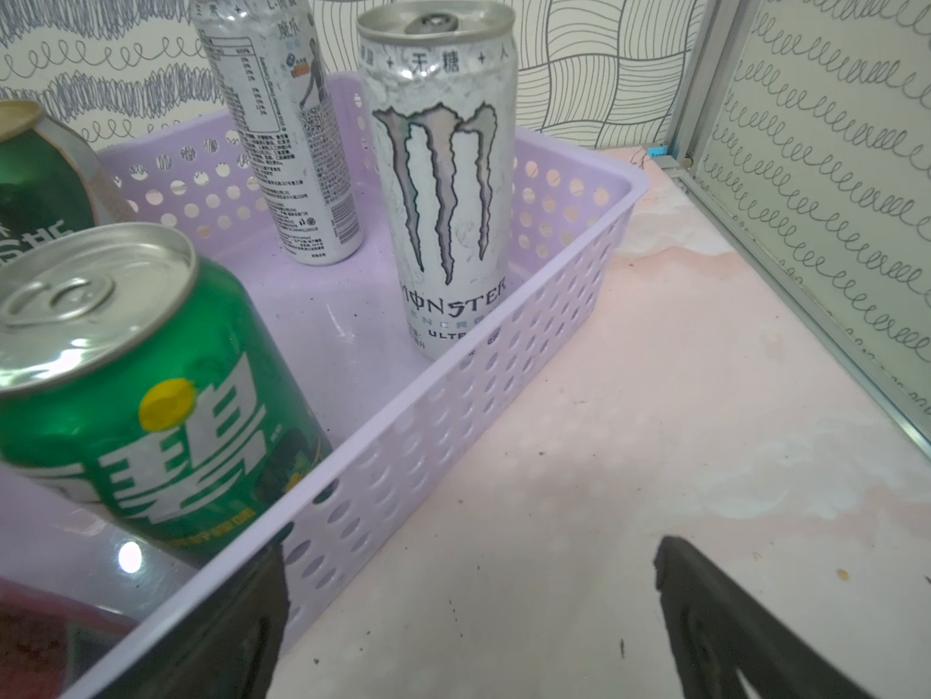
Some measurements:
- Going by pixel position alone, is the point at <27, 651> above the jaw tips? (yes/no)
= no
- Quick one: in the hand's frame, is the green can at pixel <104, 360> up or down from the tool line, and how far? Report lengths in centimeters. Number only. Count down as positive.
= -4.5
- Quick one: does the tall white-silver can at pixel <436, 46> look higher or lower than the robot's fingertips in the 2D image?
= higher
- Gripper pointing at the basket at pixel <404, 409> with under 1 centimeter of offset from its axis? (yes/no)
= no
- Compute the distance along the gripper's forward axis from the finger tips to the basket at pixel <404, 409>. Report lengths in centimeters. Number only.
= 3.2
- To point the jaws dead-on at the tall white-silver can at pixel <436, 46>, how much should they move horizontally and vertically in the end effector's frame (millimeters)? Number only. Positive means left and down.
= (11, -107)
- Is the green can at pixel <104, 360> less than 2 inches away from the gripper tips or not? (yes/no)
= no
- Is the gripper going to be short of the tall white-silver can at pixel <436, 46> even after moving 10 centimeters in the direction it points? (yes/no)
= no
